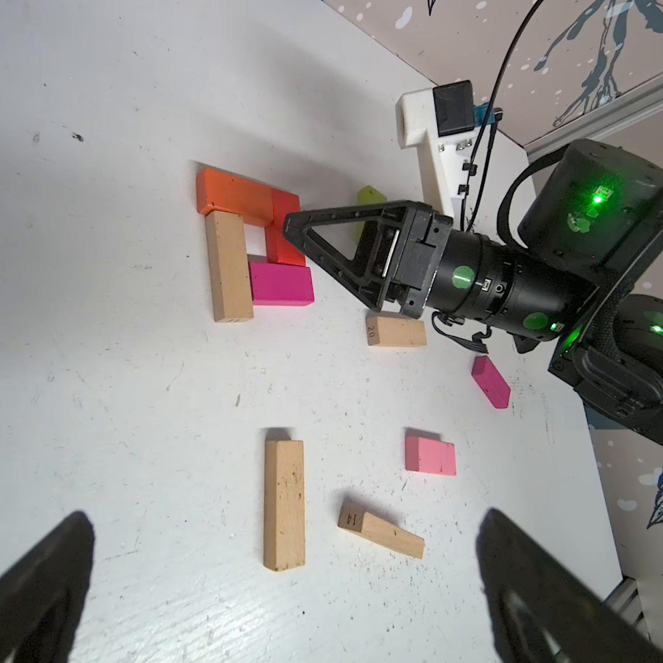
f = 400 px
Prompt: What is the separation between the fingertips and the pale pink block at <429, 454>, in cm? Reply in plain English.
Response: Distance from the fingertips to the pale pink block at <429, 454>: 31.8 centimeters.

Prompt: Relative to the gripper, is the short tan block at <396, 330> on the left?
Response: no

Prompt: does the gripper's pointing line pass within 2.1 centimeters of the tan stem block at <227, 267>
Response: no

Prompt: Test item: indicate whether the orange block at <232, 194> is located left or right of the gripper. Answer in a sentence.
Response: To line up with the orange block at <232, 194>, the gripper must shift left.

Prompt: Is the slanted tan block at <381, 525> leftward or rightward of the gripper? Answer in a sentence.
Response: For alignment with the slanted tan block at <381, 525>, the direction of travel is right.

Prompt: The gripper tips — how far from the magenta block at <280, 285>, in cm? Answer in a sentence.
Response: The distance from the fingertips to the magenta block at <280, 285> is 22.1 centimeters.

Prompt: Hey, is the long tan block at <282, 502> within 30 centimeters of your fingertips right now?
Response: yes

